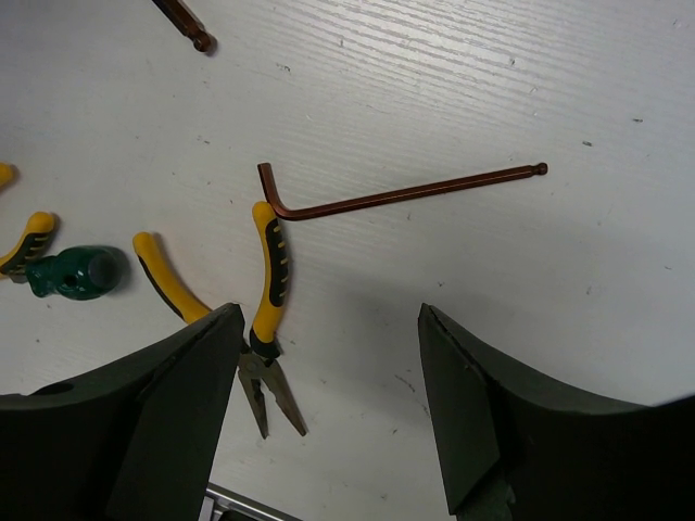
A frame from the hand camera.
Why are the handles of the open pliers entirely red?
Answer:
They are yellow and black, not red.
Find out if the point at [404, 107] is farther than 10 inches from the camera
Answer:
No
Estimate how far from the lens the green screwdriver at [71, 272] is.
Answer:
9.8 inches
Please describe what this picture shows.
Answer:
The picture shows several hand tools lying on a pale, wood-grained surface, viewed from above between two dark gripper fingers.
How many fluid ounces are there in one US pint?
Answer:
16 US fluid ounces.
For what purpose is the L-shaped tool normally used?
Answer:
Turning screws or bolts with hexagonal sockets.
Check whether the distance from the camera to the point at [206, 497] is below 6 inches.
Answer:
No
